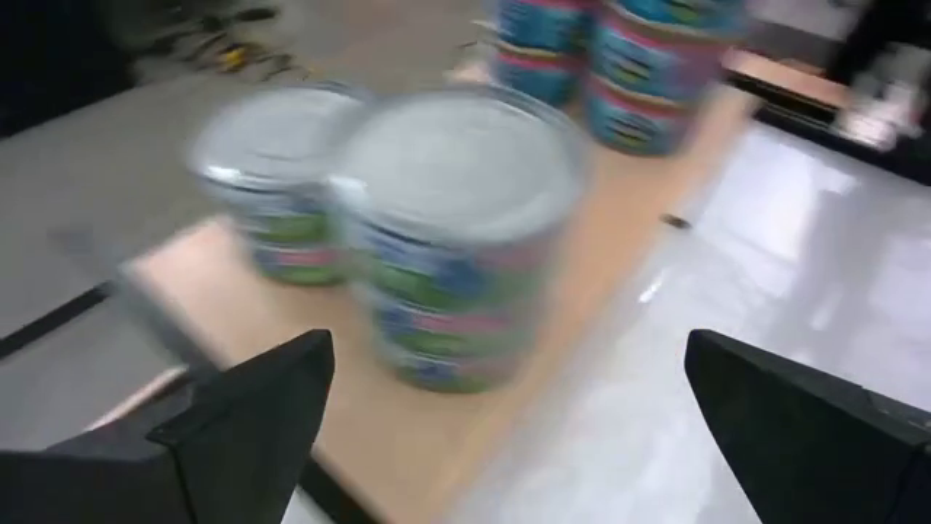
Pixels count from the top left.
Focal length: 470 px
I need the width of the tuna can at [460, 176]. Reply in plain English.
The tuna can at [460, 176]: about 7.2 cm.
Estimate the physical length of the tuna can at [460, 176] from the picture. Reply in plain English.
My estimate is 11.4 cm.
